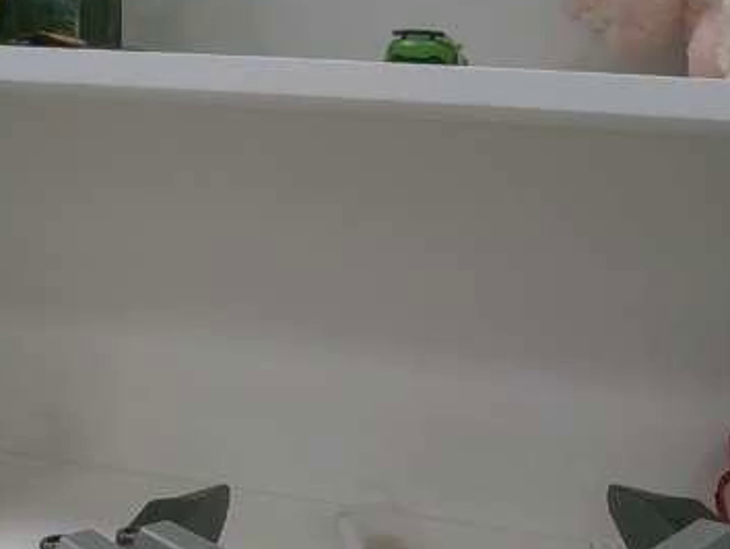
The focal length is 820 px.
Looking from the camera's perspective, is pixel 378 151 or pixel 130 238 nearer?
pixel 378 151

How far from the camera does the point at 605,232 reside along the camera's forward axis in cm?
60.9

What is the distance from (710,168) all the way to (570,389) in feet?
0.639

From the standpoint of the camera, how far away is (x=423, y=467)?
26.24 inches

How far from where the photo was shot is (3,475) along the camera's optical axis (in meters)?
0.707

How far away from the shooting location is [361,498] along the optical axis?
0.682m

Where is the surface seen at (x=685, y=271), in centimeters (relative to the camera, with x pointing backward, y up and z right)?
(-60.0, 0.2, 23.9)

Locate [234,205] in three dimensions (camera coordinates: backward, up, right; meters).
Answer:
(-0.672, 0.056, -0.107)

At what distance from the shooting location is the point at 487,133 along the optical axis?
2.028 ft

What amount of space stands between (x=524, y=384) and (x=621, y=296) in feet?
0.335

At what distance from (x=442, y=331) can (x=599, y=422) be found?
0.467ft

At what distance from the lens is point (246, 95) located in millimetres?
424

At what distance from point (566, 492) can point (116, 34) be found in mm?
484

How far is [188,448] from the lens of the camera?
71.3 centimetres

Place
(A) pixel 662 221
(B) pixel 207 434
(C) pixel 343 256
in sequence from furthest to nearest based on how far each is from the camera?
1. (B) pixel 207 434
2. (C) pixel 343 256
3. (A) pixel 662 221

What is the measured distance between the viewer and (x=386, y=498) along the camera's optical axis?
0.677 m

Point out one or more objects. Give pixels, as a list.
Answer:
- car (421, 50)

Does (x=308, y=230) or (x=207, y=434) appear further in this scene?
(x=207, y=434)
